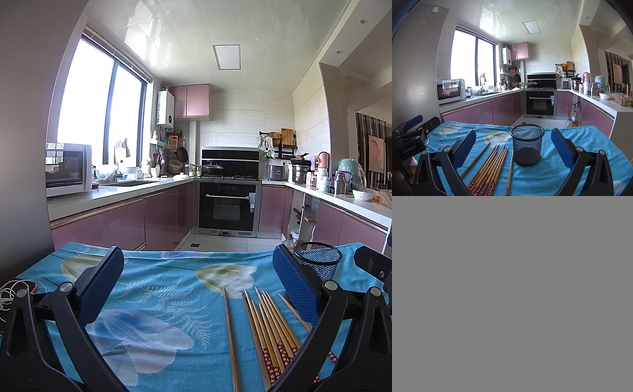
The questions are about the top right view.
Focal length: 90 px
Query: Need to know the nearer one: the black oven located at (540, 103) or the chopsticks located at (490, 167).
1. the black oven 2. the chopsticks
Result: 2.
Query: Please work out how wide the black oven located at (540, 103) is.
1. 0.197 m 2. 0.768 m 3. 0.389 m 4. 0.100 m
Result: 2.
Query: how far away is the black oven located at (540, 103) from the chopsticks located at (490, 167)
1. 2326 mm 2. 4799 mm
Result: 1.
